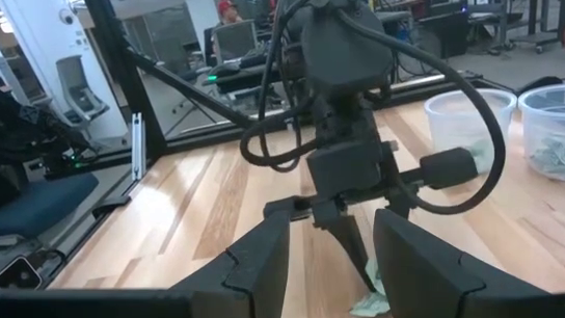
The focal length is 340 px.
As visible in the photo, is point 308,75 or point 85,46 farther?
point 85,46

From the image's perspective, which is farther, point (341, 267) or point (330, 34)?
point (341, 267)

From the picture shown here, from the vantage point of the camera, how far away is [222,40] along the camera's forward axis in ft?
8.60

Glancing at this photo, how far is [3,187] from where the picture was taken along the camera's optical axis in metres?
1.64

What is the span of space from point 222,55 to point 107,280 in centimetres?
239.5

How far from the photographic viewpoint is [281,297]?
0.09 metres

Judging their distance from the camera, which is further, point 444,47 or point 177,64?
point 177,64

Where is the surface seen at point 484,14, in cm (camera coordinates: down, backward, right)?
(-154.7, -347.8, 215.5)

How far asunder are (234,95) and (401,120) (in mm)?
774

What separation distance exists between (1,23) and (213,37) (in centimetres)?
250.6

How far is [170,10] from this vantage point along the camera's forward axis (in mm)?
4218

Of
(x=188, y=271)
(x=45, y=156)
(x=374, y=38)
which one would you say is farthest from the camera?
(x=45, y=156)

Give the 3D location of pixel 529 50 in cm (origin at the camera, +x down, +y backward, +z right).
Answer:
(-121.2, -360.1, 275.1)

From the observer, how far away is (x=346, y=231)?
301 mm

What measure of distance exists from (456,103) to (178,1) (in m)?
4.43

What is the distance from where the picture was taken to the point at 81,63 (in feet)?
11.63

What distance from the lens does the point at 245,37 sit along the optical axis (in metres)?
2.67

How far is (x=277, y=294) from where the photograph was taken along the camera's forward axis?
0.272 feet

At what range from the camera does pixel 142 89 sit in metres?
0.72

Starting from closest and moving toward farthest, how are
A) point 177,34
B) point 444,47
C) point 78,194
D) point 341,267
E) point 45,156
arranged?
point 341,267 → point 45,156 → point 78,194 → point 444,47 → point 177,34

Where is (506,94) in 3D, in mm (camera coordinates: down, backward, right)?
(-81, -406, 280)

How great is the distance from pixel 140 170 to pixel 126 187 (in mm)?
51
